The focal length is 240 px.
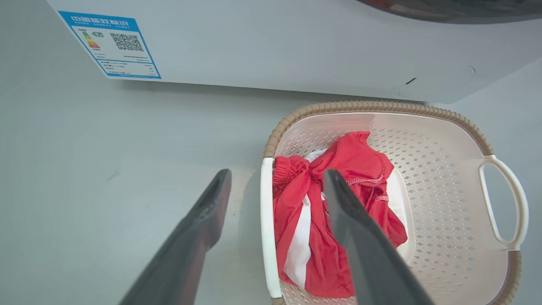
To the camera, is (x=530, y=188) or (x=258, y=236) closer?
(x=258, y=236)

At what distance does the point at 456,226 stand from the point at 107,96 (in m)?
0.506

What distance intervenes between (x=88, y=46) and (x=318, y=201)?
0.974ft

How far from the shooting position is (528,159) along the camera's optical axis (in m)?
0.522

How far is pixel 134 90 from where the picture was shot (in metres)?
0.344

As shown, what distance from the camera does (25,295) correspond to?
0.241 m

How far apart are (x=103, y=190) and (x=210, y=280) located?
0.583 feet

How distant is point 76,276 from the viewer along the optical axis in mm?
258

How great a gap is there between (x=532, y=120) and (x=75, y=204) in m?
0.978

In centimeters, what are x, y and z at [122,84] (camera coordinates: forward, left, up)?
(34.2, 21.1, 9.7)

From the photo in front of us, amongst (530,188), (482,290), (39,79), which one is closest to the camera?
(482,290)

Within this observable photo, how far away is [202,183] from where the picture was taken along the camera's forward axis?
32.5 cm

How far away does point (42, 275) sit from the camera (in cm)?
25.1

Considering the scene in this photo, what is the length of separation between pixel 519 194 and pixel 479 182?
42 millimetres

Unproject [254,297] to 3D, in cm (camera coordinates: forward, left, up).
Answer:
(29.3, 2.2, -18.9)

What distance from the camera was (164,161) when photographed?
32.4 centimetres

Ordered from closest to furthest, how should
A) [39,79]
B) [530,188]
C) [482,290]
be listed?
1. [482,290]
2. [39,79]
3. [530,188]

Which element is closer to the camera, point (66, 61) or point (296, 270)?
point (296, 270)

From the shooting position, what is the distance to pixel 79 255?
266mm

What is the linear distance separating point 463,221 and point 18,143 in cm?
57.8

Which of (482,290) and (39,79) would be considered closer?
(482,290)

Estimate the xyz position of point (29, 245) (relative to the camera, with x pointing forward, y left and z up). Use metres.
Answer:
(0.258, 0.282, -0.108)

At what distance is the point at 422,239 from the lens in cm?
32.1
